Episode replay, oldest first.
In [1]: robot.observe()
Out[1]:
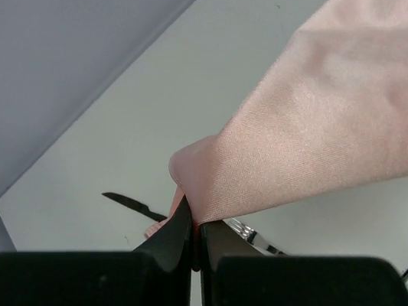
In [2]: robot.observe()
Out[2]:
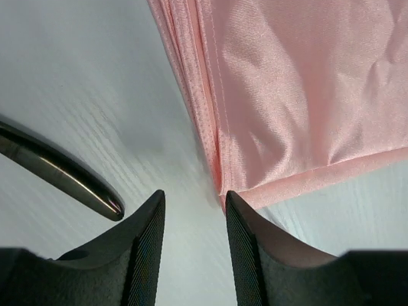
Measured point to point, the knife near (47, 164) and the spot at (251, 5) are 13.0 centimeters apart.
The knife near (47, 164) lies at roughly 15.6 centimeters from the camera.
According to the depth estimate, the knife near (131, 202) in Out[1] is 60.6 centimeters from the camera.
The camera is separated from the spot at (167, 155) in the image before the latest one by 62.1 centimeters.
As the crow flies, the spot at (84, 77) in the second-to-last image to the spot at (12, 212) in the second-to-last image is 36.5 centimeters.
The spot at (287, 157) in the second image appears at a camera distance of 18.5 centimeters.
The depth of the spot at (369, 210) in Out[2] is 21.8 centimeters.
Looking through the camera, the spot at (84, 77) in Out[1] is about 71.6 centimeters away.
